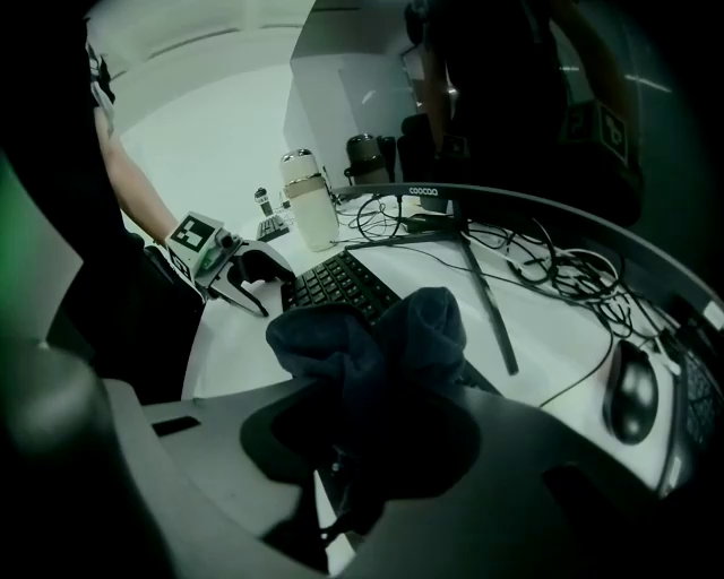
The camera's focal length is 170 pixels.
depth of the keys at (x=329, y=281)
Use cm. Tell me briefly. Somewhere near 22.4 cm.
distance from camera to the pale bottle at (x=308, y=201) (cm)? Tell me briefly. Roughly 30.7 cm.
Find the depth of the bunched dark cloth at (x=379, y=334). Use cm. Tell me briefly. Maybe 10.6 cm.
how far away is the pale bottle at (x=308, y=201) from the bunched dark cloth at (x=379, y=334)
Use cm. Answer in a sentence. I'd say 30.4 cm.
Is pixel (x=508, y=245) or pixel (x=299, y=395) the nearer one? Answer in a sentence. Pixel (x=299, y=395) is closer to the camera.
What is the depth value of pixel (x=423, y=204) (cm)? Tell me briefly. About 40.1 cm.
In terms of distance from the camera, does pixel (x=354, y=213) exceed pixel (x=414, y=365)? Write 1 for yes and 0 for no. 1
hey which is further back, pixel (x=416, y=337) or pixel (x=257, y=248)
Answer in a sentence. The farther one is pixel (x=257, y=248).
